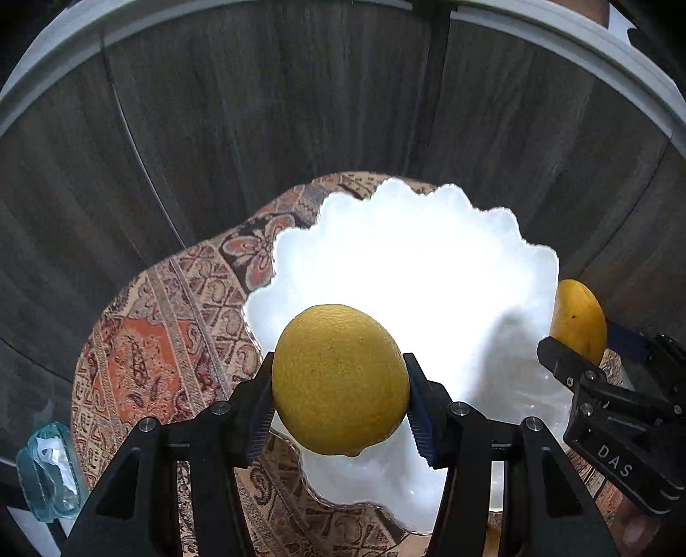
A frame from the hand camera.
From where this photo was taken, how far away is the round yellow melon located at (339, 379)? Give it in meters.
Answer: 0.077 meters
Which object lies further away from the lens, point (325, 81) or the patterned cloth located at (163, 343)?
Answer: Point (325, 81)
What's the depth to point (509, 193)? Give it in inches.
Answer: 12.9 inches
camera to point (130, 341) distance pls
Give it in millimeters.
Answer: 210 millimeters
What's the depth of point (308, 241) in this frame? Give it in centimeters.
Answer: 21.2 centimeters
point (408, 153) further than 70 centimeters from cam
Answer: No
